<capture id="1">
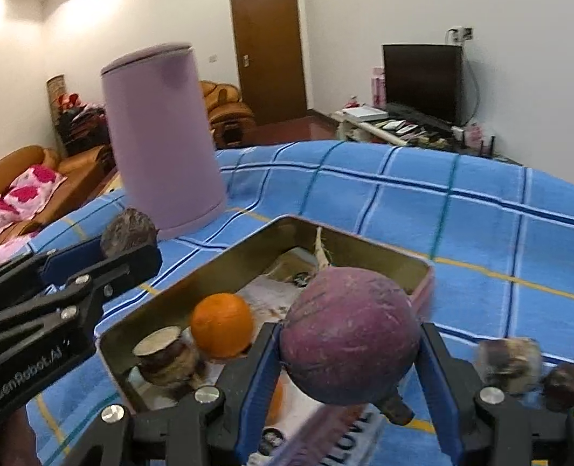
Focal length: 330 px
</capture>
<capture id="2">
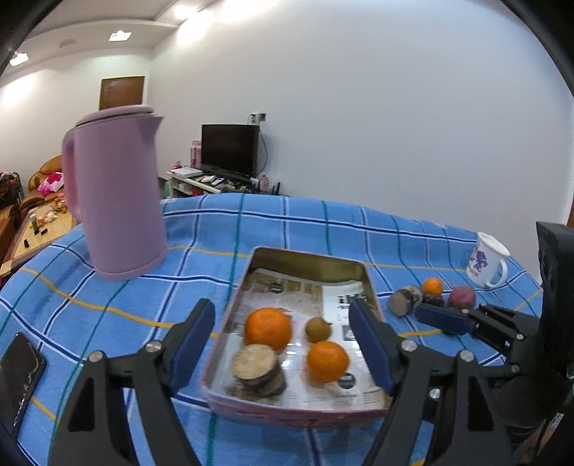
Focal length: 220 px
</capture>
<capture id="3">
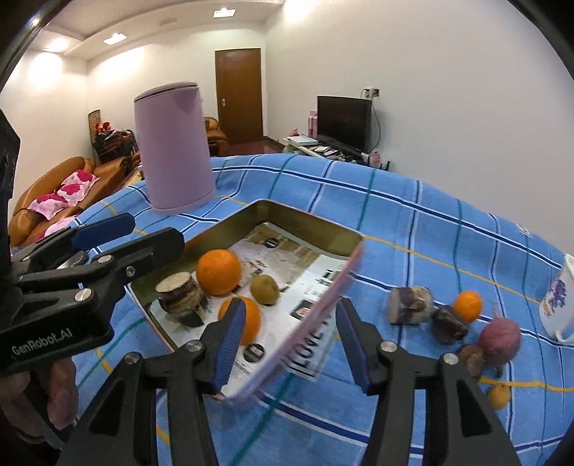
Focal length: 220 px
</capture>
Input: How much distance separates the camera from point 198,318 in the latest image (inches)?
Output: Maybe 7.2 inches.
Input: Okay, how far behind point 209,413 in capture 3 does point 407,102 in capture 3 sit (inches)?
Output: Around 39.3 inches deeper.
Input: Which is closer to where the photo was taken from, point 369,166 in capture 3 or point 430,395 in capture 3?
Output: It's point 430,395 in capture 3.
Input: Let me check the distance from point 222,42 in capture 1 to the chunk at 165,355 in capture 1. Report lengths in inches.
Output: About 173.8 inches.
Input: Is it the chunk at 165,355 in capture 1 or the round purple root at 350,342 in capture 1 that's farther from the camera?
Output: The chunk is the more distant one.
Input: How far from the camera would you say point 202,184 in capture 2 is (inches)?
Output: It's roughly 70.7 inches from the lens.
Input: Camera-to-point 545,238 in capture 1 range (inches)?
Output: Estimated at 9.4 inches.
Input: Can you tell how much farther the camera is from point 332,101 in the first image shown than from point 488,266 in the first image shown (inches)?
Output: Something like 129.8 inches.
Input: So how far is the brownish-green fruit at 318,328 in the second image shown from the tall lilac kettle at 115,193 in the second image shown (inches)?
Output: Roughly 11.0 inches in a straight line.
